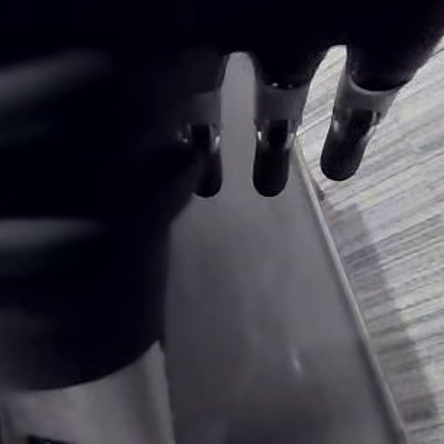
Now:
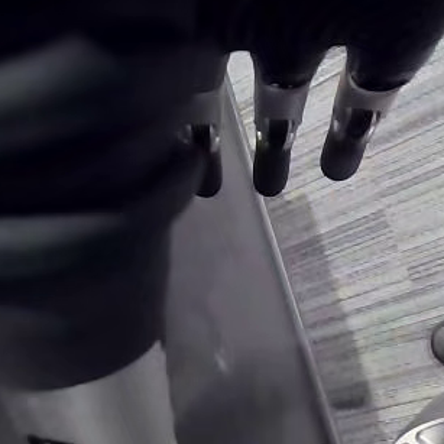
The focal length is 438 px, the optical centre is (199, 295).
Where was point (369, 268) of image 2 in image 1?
[428, 275]
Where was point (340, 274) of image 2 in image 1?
[397, 282]
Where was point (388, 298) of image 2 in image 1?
out of view
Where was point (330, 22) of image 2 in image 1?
on the gripper
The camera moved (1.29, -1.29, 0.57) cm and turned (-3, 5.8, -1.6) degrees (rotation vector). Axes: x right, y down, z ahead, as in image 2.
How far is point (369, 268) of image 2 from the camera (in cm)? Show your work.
Match in image 1: (428, 275)
Lens distortion: small
Corrected for the turn = (428, 275) rotated by (3, -5.8, 1.6) degrees = (376, 259)
Parallax in y = 259 − 268 = -9 px, too small to triangulate
Estimated depth ≈ 64.1 cm
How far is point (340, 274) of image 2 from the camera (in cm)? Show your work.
Match in image 1: (397, 282)
Lens distortion: small
Corrected for the turn = (397, 282) rotated by (3, -5.8, 1.6) degrees = (347, 265)
Parallax in y = 265 − 274 = -9 px, too small to triangulate
Estimated depth ≈ 65.8 cm
